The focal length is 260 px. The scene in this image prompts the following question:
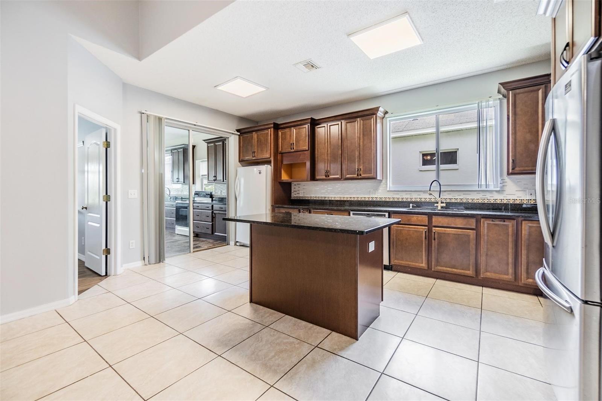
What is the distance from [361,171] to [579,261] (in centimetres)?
337

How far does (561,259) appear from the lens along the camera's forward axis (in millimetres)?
1274

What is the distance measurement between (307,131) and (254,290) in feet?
10.5

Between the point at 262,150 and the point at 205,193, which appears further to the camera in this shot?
the point at 205,193

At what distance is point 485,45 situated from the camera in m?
2.89

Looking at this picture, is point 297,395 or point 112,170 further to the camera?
point 112,170

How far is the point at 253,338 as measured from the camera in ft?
6.68

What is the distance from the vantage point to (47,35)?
2.54m

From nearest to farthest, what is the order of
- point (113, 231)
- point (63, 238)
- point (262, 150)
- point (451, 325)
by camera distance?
point (451, 325) → point (63, 238) → point (113, 231) → point (262, 150)

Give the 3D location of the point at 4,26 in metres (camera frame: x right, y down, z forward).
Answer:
(-2.57, -1.51, 2.26)

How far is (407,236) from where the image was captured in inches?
142

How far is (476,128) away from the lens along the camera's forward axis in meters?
3.71

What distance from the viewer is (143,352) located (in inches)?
73.1

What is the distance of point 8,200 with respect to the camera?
231 cm

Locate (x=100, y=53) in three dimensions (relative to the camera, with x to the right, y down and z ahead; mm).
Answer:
(-2366, -1736, 3074)

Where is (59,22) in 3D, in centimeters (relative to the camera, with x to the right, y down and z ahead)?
(-243, -180, 262)

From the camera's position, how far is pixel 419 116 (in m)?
4.18

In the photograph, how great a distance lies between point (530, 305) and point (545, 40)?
2.79m

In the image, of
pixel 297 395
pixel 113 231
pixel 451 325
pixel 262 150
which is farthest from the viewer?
pixel 262 150

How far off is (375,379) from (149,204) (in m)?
3.99

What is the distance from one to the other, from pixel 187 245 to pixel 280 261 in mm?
3830

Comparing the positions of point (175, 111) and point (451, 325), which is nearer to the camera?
point (451, 325)

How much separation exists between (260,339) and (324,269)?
73 centimetres
